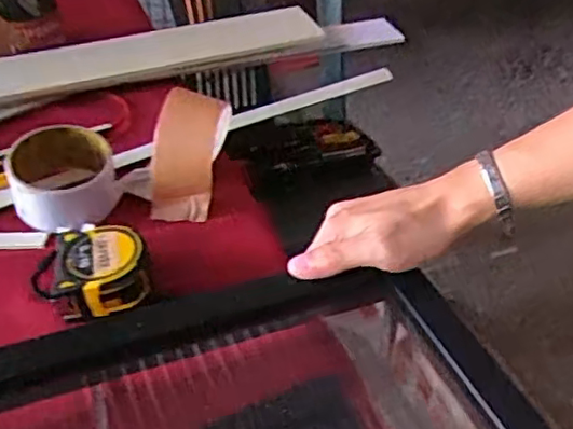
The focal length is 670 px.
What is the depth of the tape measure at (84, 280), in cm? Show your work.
Opposite edges: (31, 277), (150, 277)
Physical size ≈ 8.8 cm
Apparent size = 150 - 31 = 119 px
Depth = focal length · physical size / apparent size = 670 · 8.8 / 119 = 49.5 cm
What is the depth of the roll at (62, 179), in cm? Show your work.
Opposite edges: (6, 179), (116, 179)
Physical size ≈ 9.1 cm
Apparent size = 116 - 6 = 110 px
Depth = focal length · physical size / apparent size = 670 · 9.1 / 110 = 55.4 cm
